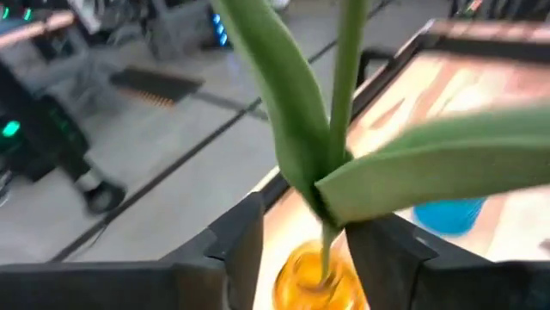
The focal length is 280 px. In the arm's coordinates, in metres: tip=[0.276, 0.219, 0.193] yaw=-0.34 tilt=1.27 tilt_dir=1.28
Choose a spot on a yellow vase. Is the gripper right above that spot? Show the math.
Yellow vase: at (301, 294)
Spot straight below the gripper: (303, 206)
Offset right in the image ≈ -0.011 m
Offset up in the image ≈ 0.010 m, ignoring height (the point only appears below the landing spot because of the viewpoint)
Image right, in the arm's axes = (cos(yaw), sin(yaw)) = (cos(-0.34), sin(-0.34)) = (0.943, -0.333)
Image up, in the arm's axes = (-sin(yaw), cos(yaw)) = (0.333, 0.943)
Move = offset right × image right + offset up × image up = -0.011 × (0.943, -0.333) + 0.010 × (0.333, 0.943) = (-0.007, 0.013) m
Goal = tip + move = (0.276, 0.219) + (-0.007, 0.013) = (0.269, 0.232) m
Distance to move = √((-0.007)² + 0.013²) = 0.015 m
Lined up (within 0.02 m)? 0.015 < 0.02, so yes
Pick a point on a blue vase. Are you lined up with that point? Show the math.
Blue vase: at (448, 216)
Spot straight below the gripper: (303, 206)
Offset right in the image ≈ 0.137 m
Offset up in the image ≈ 0.109 m, ignoring height (the point only appears below the landing spot because of the viewpoint)
Image right, in the arm's axes = (cos(yaw), sin(yaw)) = (cos(-0.34), sin(-0.34)) = (0.943, -0.333)
Image up, in the arm's axes = (-sin(yaw), cos(yaw)) = (0.333, 0.943)
Move = offset right × image right + offset up × image up = 0.137 × (0.943, -0.333) + 0.109 × (0.333, 0.943) = (0.165, 0.057) m
Goal = tip + move = (0.276, 0.219) + (0.165, 0.057) = (0.441, 0.276) m
Distance to move = √(0.165² + 0.057²) = 0.175 m
Lined up (within 0.02 m)? 0.175 ≥ 0.02, so no
